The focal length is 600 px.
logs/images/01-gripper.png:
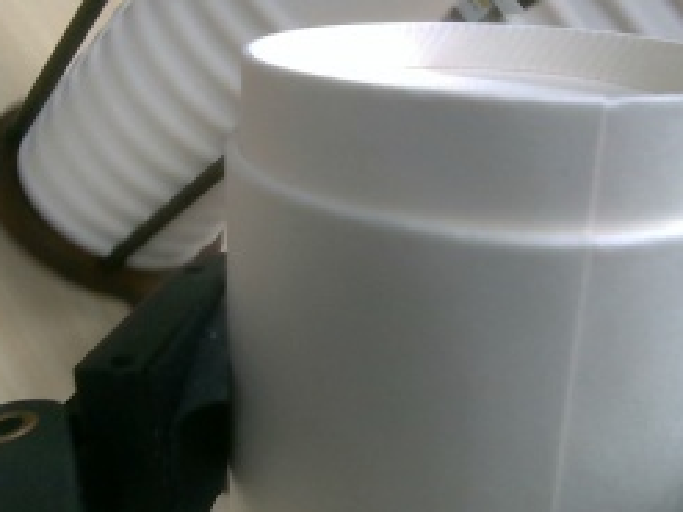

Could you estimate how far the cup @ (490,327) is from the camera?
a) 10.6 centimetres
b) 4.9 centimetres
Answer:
b) 4.9 centimetres
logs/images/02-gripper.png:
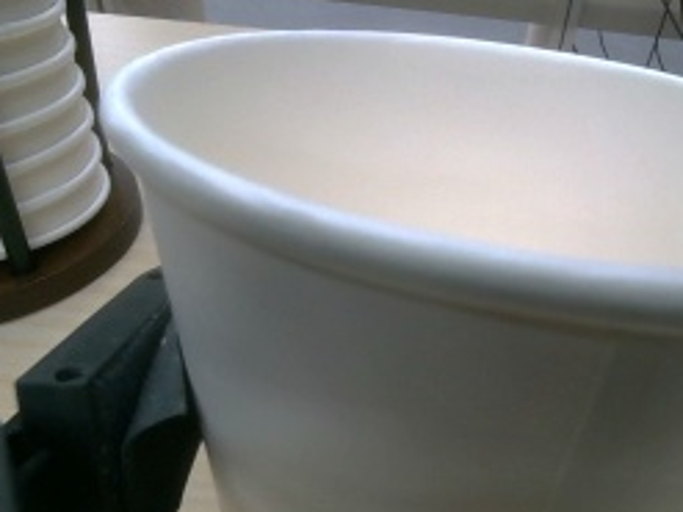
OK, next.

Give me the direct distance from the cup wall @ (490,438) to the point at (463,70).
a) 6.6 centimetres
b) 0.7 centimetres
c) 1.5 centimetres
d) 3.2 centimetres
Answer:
a) 6.6 centimetres
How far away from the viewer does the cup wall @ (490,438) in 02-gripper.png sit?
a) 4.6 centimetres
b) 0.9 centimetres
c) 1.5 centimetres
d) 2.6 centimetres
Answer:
a) 4.6 centimetres
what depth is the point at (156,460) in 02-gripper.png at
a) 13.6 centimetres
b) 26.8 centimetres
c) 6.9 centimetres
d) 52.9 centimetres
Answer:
c) 6.9 centimetres
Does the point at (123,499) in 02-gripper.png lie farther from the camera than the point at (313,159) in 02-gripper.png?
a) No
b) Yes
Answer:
a) No
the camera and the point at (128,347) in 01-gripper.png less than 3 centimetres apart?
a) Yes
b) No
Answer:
b) No
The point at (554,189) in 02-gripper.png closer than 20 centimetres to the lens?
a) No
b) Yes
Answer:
b) Yes
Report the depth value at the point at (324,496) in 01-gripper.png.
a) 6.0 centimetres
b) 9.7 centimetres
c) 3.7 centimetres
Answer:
a) 6.0 centimetres
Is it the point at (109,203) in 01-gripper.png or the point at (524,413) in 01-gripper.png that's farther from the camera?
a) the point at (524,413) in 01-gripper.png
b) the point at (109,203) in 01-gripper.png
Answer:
b) the point at (109,203) in 01-gripper.png
